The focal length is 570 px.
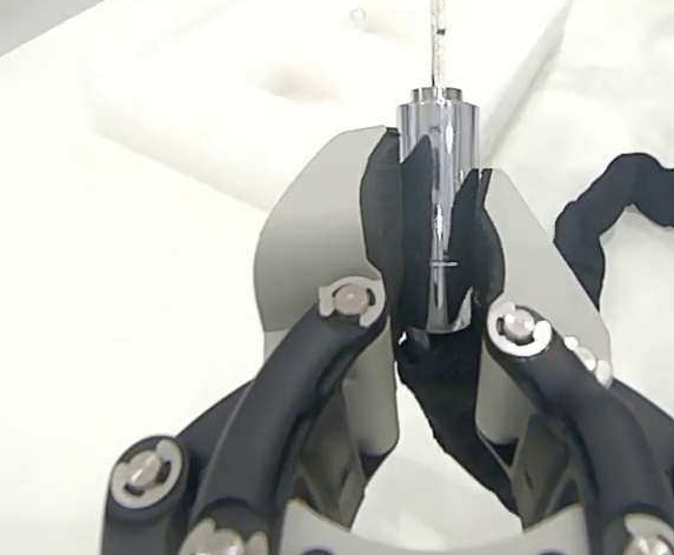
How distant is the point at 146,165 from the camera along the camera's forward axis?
1.017ft

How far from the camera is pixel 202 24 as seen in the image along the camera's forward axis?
350mm

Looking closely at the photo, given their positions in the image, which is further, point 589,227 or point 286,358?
point 589,227

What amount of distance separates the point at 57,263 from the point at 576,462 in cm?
25.3

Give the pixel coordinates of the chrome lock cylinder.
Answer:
(436, 213)

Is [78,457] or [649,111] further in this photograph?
[649,111]

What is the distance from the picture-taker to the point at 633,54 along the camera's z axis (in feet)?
1.367

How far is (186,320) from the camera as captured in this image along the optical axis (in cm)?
25.5

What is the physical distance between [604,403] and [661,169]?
0.911ft

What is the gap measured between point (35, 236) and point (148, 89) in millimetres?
87

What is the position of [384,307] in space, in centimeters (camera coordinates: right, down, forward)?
(0.8, 0.5, 9.5)

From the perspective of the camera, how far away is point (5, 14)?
1600 mm

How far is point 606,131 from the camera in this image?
1.137ft

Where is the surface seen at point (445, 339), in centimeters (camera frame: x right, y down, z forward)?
(2.2, 1.2, 11.5)

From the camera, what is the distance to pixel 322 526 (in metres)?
0.070

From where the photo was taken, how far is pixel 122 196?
0.298 metres

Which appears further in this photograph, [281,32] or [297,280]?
[281,32]

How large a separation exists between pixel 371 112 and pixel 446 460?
0.571 ft
